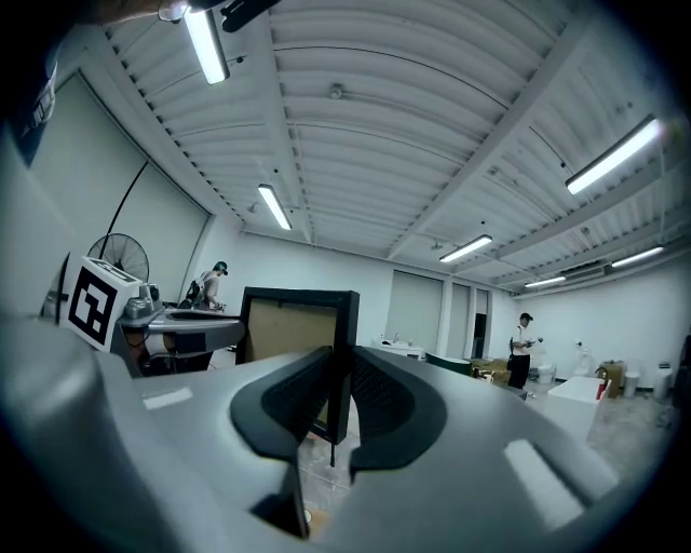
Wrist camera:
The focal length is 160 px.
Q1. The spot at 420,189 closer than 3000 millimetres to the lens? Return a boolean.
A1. true

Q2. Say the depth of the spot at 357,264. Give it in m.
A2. 3.945 metres

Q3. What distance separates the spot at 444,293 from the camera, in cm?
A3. 407.0 centimetres

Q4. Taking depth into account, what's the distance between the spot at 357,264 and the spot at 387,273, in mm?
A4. 762 millimetres

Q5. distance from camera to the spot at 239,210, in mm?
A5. 3183 millimetres

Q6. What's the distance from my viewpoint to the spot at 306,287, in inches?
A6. 146.3 inches

